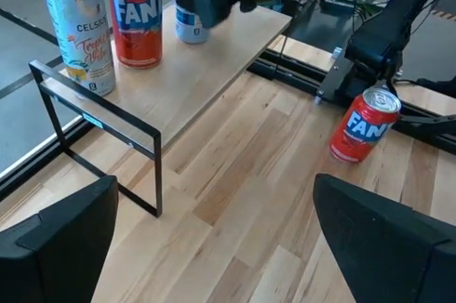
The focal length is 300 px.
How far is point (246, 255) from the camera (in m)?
0.410
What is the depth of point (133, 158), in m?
0.508
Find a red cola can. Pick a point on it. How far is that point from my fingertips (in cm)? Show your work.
Where the fingertips would meet: at (217, 190), depth ≈ 11.0 cm
Red cola can: at (369, 118), depth ≈ 44.8 cm
Ahead = object depth − fingertip depth = 44.8 − 11.0 = 33.8 cm
Right of the fingertips ≈ 26.0 cm
Down from the fingertips ≈ -4.9 cm
Distance = √(ahead² + right² + down²) = √(33.8² + 26.0² + (-4.9)²) = 42.9 cm
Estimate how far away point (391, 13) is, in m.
0.483
